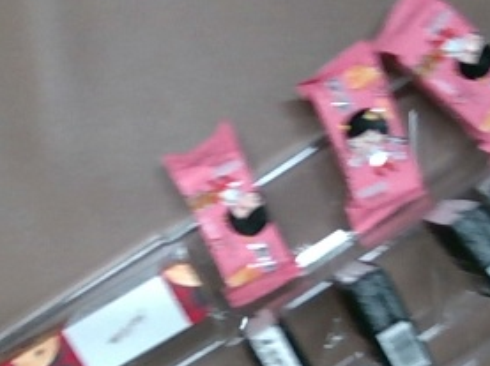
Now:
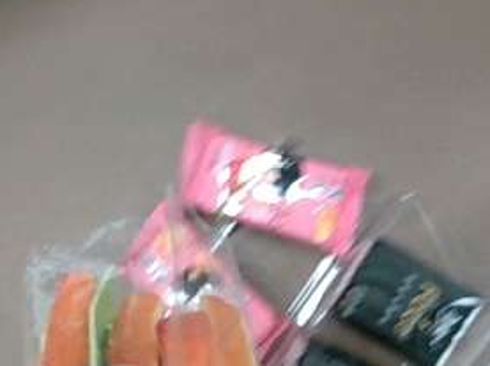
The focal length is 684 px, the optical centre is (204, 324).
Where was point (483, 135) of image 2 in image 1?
out of view
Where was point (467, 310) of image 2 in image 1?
out of view
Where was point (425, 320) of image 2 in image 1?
out of view
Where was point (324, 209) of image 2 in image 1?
out of view
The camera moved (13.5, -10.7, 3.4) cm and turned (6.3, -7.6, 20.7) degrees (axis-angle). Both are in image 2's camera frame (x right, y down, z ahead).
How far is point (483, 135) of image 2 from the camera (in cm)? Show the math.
Match in image 1: out of view, so can't triangulate
Estimated depth ≈ 49.6 cm
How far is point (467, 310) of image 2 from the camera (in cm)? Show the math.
Match in image 1: out of view, so can't triangulate
Estimated depth ≈ 38.4 cm
